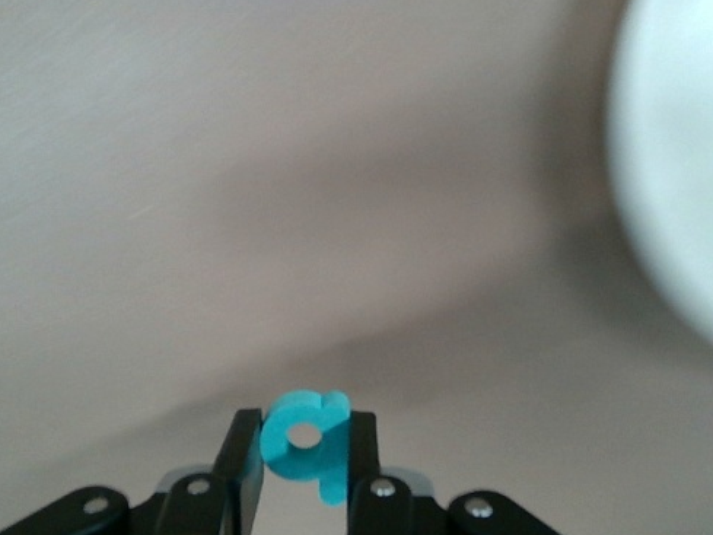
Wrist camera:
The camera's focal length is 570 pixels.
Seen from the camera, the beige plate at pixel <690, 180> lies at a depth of 19.8 cm.
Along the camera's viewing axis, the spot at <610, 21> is 18.8 cm out.
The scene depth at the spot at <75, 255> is 19.0 cm.
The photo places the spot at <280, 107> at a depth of 18.5 cm.
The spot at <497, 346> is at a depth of 21.4 cm.
